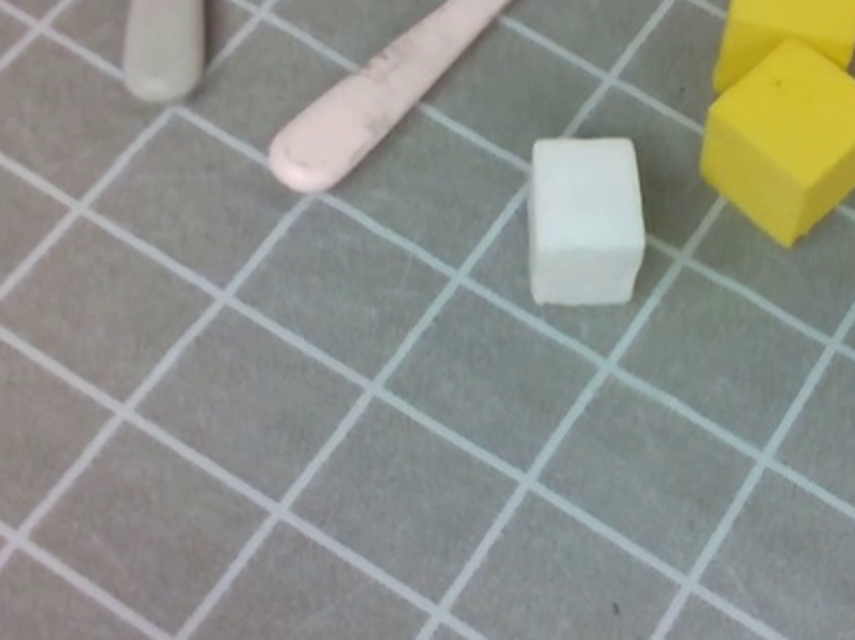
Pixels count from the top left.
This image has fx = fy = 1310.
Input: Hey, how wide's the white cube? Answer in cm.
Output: 2.9 centimetres
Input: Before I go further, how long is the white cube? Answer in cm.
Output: 4.6 centimetres
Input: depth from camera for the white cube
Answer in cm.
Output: 33.5 centimetres
